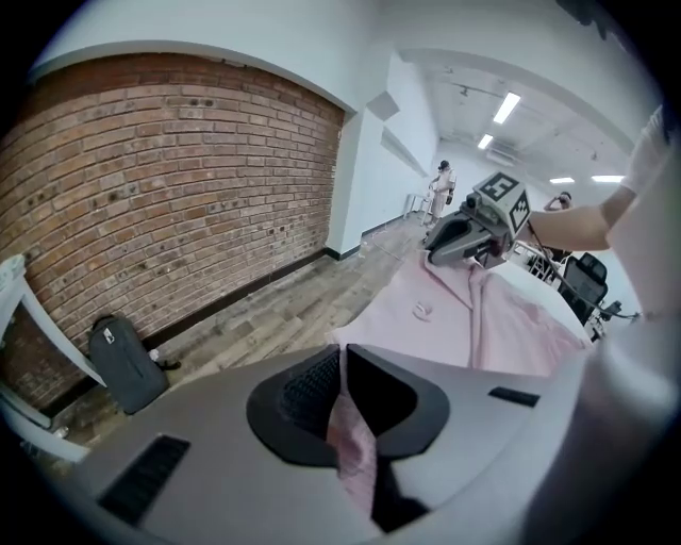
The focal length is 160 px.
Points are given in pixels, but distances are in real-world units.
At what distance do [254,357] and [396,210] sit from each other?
369.8 centimetres

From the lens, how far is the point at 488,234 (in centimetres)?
18.8

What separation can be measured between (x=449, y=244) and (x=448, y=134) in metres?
6.721

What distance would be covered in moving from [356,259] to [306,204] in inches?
33.75

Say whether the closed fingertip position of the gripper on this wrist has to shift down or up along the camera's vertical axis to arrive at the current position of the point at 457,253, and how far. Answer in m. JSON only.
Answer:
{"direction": "up", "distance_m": 0.073}

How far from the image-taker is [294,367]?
2.84 inches

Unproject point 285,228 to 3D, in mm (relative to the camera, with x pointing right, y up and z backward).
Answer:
(-423, 298, -1182)

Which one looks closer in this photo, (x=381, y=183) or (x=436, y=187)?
(x=381, y=183)

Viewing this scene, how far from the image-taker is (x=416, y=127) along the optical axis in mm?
2182

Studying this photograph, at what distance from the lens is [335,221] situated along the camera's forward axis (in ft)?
5.163

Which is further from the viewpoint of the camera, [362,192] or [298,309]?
[362,192]

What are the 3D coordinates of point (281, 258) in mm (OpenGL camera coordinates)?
(-488, 73, -1276)

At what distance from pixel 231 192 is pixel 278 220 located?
1.307 feet

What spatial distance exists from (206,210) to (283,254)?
68.4 centimetres

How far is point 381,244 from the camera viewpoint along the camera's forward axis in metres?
2.362

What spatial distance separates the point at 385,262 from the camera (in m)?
1.901

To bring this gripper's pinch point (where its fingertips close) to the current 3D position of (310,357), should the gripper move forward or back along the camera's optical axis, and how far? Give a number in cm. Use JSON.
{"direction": "back", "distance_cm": 2.4}

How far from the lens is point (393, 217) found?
11.468ft

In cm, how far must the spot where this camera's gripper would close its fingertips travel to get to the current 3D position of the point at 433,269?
17.2

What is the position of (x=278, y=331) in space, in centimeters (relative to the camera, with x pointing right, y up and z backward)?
(-38.7, -40.2, -92.1)

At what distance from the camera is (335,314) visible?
44.16 inches

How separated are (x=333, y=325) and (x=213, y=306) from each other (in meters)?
0.816

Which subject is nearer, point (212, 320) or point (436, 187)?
point (212, 320)

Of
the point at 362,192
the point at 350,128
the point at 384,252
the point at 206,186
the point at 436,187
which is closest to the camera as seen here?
the point at 206,186

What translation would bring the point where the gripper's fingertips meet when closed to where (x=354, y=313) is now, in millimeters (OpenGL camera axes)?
(97, -292, -1053)

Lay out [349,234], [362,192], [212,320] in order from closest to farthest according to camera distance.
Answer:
[212,320] < [362,192] < [349,234]

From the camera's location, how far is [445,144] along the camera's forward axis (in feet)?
13.438
